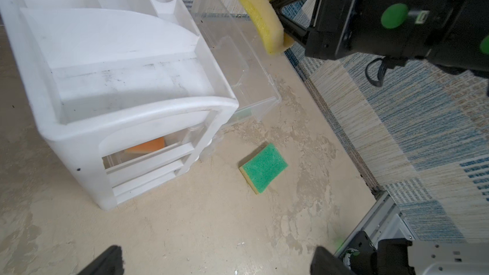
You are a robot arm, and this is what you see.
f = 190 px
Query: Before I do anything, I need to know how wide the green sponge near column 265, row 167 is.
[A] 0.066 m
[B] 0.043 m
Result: [A] 0.066 m
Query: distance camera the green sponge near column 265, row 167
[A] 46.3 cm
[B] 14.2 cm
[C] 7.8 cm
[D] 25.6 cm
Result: [A] 46.3 cm
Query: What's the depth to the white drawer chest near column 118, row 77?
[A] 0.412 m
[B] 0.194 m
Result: [B] 0.194 m
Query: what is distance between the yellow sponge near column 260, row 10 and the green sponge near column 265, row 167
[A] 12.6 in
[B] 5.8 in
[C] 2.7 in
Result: [A] 12.6 in
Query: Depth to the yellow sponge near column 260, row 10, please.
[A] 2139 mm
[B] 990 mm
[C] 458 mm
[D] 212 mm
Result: [D] 212 mm
